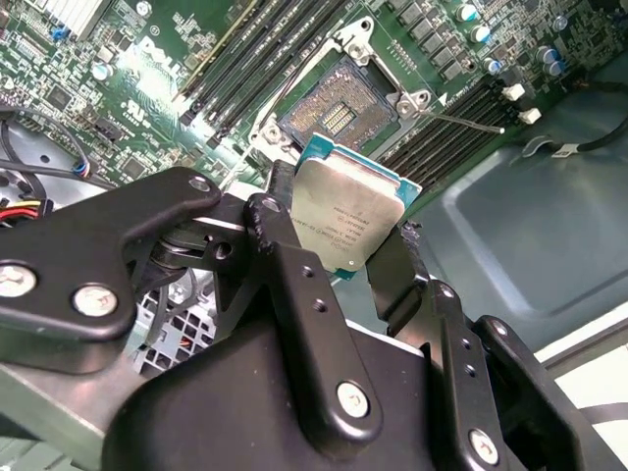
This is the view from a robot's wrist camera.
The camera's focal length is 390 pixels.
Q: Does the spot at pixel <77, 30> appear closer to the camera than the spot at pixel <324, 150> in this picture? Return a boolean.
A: false
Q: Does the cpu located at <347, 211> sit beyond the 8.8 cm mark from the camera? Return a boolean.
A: true
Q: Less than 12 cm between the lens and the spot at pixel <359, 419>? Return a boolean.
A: true
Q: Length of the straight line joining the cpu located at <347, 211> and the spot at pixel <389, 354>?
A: about 6.6 cm
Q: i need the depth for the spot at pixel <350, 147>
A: about 25.6 cm
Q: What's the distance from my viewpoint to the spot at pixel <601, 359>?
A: about 14.8 cm
